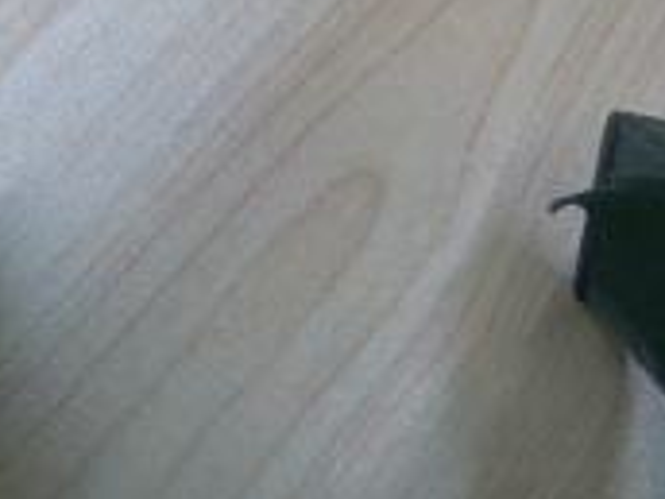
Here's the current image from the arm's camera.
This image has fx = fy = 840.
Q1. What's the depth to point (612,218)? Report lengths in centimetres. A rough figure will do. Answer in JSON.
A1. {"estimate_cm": 9}

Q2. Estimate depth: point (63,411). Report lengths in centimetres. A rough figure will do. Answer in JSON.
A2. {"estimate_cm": 9}

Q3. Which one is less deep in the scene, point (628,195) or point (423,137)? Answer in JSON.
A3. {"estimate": "point (628,195)"}

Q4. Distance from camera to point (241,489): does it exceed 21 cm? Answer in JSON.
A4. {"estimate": false}

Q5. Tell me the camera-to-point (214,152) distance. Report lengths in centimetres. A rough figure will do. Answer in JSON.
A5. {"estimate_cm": 11}

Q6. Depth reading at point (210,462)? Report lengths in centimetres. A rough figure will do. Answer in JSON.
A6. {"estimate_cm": 10}

